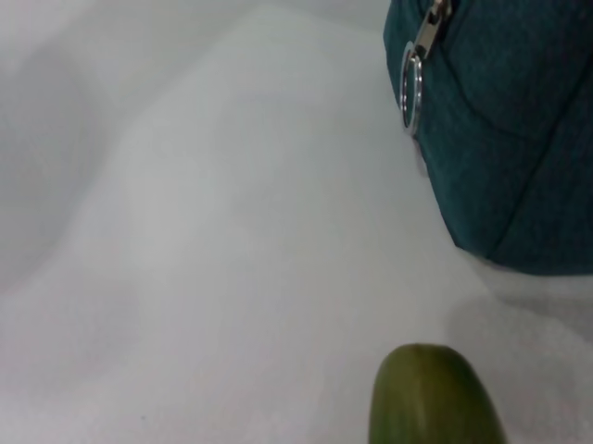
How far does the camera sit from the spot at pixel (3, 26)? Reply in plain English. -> I'd say 0.259 m.
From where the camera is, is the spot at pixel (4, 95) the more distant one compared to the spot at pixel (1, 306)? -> yes
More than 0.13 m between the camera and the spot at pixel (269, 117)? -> yes
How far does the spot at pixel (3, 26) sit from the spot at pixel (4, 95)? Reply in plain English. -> That's roughly 0.042 m.
